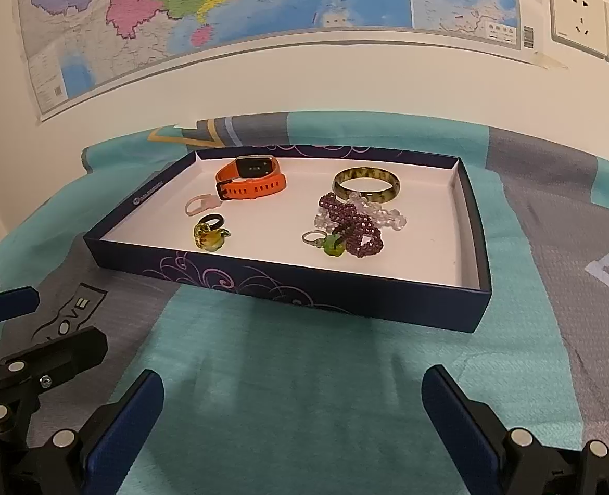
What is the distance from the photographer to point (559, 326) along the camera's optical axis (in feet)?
0.480

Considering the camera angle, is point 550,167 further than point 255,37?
No

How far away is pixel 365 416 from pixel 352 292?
0.208 feet

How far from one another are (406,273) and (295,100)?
0.975 feet

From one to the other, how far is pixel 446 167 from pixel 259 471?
0.951 feet

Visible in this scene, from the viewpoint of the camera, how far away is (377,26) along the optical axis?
307 millimetres

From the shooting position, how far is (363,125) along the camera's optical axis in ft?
1.212

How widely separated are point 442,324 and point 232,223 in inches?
7.27

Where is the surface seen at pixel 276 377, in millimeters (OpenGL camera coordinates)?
(-14, -64, -148)

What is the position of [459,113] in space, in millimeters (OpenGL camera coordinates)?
(190, 169, -336)

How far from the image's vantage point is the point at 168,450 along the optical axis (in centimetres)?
11.7

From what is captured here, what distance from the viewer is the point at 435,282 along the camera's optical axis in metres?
0.188

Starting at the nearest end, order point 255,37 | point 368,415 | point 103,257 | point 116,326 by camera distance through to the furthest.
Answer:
point 368,415 → point 116,326 → point 103,257 → point 255,37

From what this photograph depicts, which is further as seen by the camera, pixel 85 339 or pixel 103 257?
pixel 103 257

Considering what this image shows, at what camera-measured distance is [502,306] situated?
167 mm

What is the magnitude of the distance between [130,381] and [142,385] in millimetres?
82

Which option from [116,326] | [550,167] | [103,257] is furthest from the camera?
[550,167]

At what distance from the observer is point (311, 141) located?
397mm

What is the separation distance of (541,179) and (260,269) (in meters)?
0.372

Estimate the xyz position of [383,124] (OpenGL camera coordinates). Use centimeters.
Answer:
(9.7, 15.2, -36.2)

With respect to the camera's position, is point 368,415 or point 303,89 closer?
point 368,415

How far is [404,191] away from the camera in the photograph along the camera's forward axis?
28.2 cm

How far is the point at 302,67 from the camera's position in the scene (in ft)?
1.192
